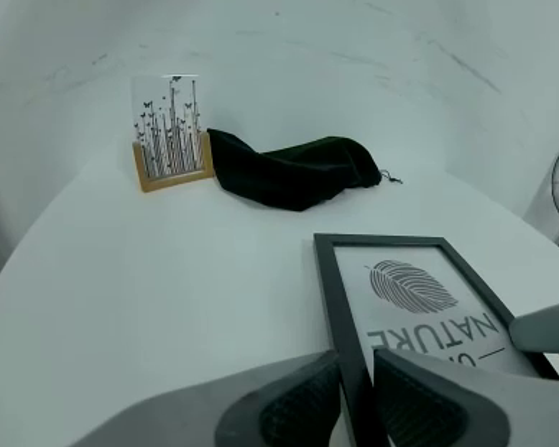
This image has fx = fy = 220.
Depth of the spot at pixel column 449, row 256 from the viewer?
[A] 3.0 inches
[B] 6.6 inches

[B] 6.6 inches

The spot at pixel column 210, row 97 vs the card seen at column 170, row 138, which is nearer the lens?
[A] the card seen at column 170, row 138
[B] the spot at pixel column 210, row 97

[A] the card seen at column 170, row 138

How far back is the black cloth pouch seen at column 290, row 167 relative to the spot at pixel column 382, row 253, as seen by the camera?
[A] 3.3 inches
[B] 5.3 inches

[A] 3.3 inches

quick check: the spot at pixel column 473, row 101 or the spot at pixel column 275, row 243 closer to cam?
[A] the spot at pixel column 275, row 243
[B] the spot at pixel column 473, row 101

[A] the spot at pixel column 275, row 243

